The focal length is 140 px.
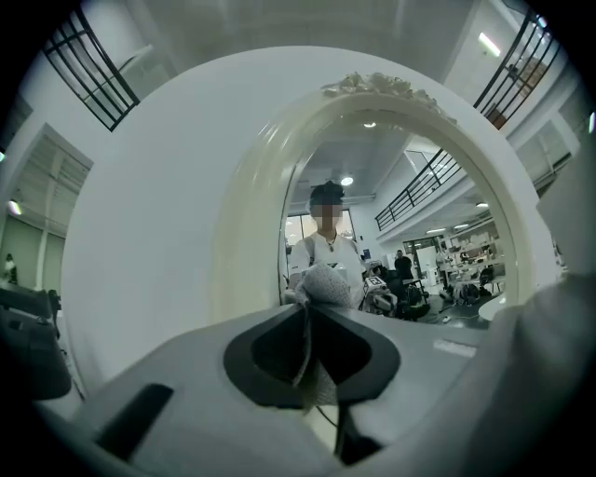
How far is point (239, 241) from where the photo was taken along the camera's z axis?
0.346 feet

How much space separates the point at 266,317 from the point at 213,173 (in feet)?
0.464

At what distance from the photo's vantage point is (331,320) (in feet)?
0.260

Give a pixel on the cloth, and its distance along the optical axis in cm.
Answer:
(323,282), 10.7 cm

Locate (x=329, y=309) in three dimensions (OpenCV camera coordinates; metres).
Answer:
(0.020, 0.053, 0.094)

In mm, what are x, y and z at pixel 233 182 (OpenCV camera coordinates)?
(-64, -51, 120)

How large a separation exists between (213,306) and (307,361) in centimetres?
8.7

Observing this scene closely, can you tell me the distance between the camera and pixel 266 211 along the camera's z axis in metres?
0.121

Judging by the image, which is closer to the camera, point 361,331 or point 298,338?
point 361,331

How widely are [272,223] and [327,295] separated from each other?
0.077 meters

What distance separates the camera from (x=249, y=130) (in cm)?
14.1

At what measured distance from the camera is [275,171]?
126 mm

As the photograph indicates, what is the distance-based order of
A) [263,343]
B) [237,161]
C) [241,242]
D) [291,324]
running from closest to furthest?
[263,343] < [291,324] < [241,242] < [237,161]

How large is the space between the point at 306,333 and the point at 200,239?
116 mm

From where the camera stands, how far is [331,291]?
0.344ft

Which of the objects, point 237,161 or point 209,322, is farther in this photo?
point 237,161

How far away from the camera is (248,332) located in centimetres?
6.5

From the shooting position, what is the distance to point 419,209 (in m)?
3.591
